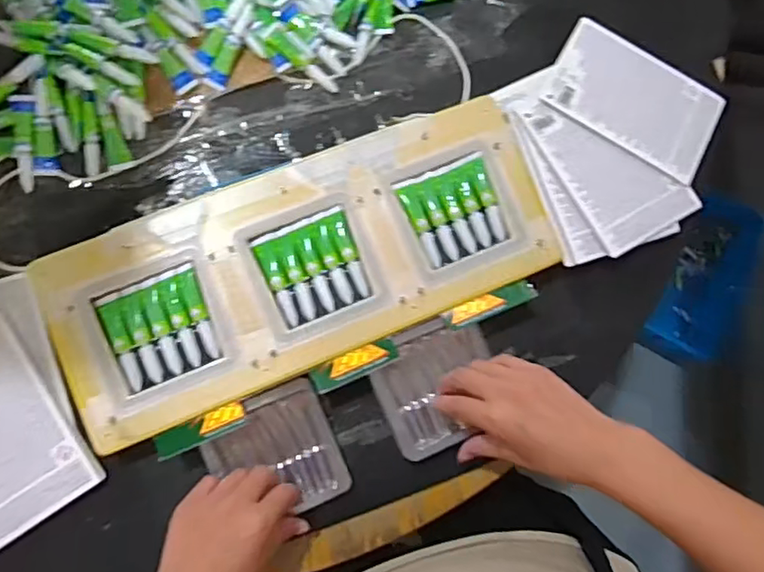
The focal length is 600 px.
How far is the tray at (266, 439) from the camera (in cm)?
50.9
